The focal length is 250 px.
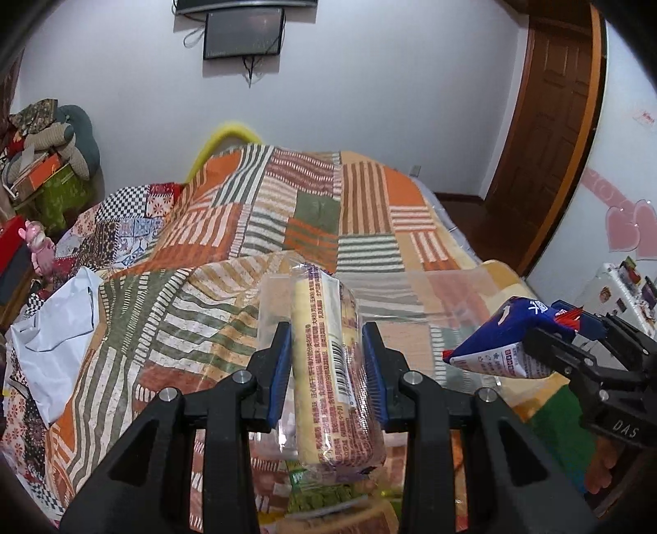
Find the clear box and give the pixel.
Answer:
(460,288)

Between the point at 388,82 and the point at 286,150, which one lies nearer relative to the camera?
the point at 286,150

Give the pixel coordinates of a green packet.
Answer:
(325, 493)

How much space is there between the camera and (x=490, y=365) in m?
0.14

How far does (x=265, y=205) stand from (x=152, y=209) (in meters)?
0.55

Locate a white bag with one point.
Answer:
[53,325]

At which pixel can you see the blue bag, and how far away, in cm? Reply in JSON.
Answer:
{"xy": [501, 341], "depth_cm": 13.4}

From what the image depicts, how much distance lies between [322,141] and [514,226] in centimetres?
164.8

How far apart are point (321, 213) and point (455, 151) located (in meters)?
1.72

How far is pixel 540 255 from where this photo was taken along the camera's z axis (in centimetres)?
101.4

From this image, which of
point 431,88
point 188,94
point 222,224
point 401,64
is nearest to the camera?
point 222,224

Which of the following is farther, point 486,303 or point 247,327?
point 486,303

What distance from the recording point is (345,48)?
1018mm

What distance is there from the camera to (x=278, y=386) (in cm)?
8.0

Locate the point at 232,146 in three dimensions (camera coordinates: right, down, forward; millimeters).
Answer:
(-546, -671, 1231)

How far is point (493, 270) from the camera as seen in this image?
1.221 feet

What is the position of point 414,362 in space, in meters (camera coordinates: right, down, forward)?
(0.093, 0.106, 0.253)

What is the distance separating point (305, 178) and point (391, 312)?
43.0 cm

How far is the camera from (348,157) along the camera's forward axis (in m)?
0.73

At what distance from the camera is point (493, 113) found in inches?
57.74

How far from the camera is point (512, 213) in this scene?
5.471 feet
